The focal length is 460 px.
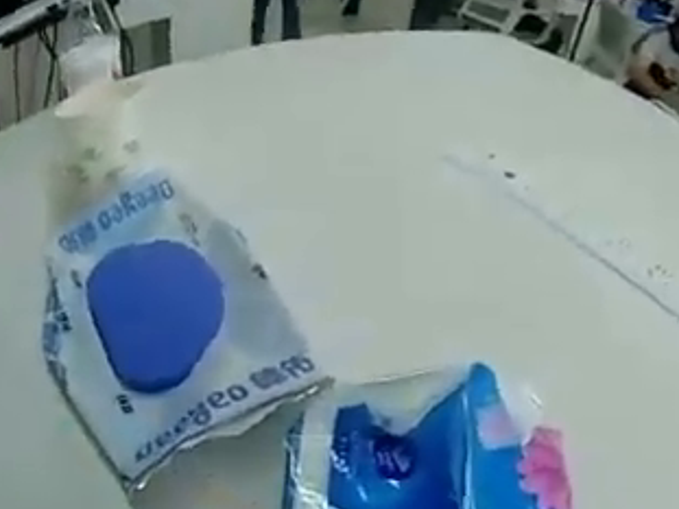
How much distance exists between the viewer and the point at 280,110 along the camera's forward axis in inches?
18.52

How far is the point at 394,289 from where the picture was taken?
264 millimetres

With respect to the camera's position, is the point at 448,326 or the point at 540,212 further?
the point at 540,212

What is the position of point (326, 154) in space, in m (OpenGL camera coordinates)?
(-0.014, 0.086, -0.393)

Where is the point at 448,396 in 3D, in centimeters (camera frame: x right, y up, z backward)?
(3.3, -4.4, -13.6)

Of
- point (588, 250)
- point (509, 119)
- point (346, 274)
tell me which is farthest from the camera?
point (509, 119)

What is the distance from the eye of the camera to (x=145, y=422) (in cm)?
18.3

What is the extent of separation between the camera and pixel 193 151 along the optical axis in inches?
15.66

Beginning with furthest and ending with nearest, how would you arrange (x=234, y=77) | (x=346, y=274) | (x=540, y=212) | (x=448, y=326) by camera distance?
(x=234, y=77)
(x=540, y=212)
(x=346, y=274)
(x=448, y=326)

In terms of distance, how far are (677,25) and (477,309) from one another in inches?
89.28

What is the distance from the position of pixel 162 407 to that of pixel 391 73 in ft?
1.715

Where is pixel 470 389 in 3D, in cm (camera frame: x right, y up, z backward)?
(4.0, -4.1, -13.3)

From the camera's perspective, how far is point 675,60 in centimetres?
165.8

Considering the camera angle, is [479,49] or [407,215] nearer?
[407,215]

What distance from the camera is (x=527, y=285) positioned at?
0.890 ft

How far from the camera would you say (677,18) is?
1.569 meters

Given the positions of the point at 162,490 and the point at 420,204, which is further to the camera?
the point at 420,204

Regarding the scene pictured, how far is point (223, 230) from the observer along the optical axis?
0.281 m

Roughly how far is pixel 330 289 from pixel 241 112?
0.285m

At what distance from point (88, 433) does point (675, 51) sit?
2.452 m

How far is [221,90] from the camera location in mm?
525

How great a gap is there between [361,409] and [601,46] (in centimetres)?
281.9

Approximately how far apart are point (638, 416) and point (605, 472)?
4.5 cm
